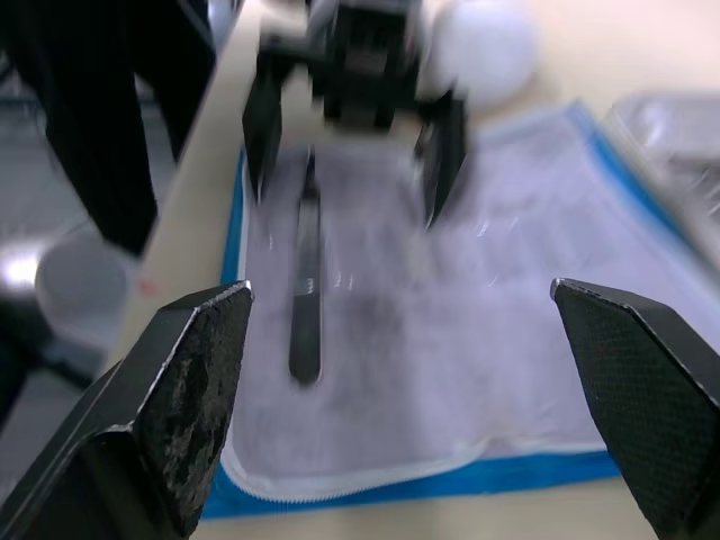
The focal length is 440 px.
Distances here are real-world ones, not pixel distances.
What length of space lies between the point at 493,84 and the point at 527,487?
7.98 inches

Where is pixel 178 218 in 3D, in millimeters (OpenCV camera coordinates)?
(-82, -21, 201)

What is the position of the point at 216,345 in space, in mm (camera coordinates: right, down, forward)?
(-25, 14, 77)

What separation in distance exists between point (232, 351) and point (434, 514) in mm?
80

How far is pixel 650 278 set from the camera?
17.7cm

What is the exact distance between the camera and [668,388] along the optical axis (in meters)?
0.062

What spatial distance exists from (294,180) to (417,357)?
4.08 inches

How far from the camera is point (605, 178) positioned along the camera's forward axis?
0.698 ft

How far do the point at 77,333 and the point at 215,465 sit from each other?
296 millimetres

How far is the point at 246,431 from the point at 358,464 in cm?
3.5

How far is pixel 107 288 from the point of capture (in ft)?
1.144

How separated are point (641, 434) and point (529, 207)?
0.491 ft

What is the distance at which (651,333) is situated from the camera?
0.066m

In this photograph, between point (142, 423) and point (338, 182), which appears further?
point (338, 182)

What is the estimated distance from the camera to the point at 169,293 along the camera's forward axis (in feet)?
0.568

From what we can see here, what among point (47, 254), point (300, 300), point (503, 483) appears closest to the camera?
point (503, 483)

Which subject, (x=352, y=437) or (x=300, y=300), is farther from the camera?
(x=300, y=300)

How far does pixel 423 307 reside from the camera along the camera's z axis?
0.552 feet

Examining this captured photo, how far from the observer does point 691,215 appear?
208mm

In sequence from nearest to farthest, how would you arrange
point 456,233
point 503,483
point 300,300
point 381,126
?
1. point 503,483
2. point 300,300
3. point 456,233
4. point 381,126

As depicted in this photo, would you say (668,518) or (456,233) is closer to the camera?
(668,518)

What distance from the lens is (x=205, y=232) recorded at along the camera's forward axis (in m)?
0.195

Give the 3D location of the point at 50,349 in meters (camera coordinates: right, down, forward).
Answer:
(-0.210, 0.057, 0.297)
